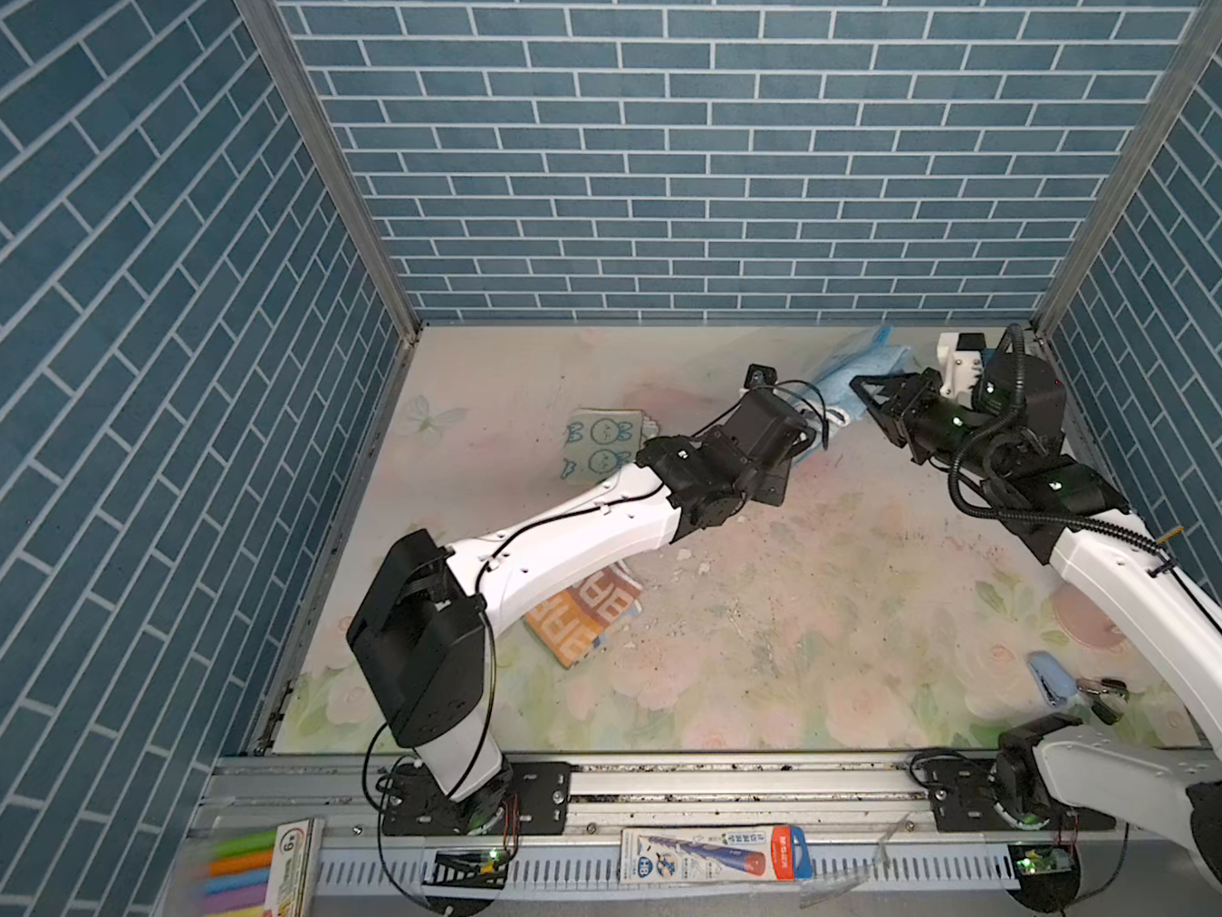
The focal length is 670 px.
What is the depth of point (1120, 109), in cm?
95.8
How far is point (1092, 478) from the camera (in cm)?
56.9
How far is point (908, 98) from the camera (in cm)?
94.2
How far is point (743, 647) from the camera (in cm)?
86.2
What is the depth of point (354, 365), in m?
1.094
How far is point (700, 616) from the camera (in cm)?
89.1
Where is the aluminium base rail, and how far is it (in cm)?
(1143, 840), 72.8 cm
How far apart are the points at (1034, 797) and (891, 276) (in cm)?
80.4
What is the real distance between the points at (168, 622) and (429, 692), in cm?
47.5
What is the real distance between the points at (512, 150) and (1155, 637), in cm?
96.2
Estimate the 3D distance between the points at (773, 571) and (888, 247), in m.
0.579
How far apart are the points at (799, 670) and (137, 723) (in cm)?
70.8
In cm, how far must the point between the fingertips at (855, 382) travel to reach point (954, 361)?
10.9
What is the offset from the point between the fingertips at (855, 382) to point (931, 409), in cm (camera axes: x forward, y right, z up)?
-9.5, 5.5, -2.7
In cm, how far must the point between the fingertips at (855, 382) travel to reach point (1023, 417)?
22.4
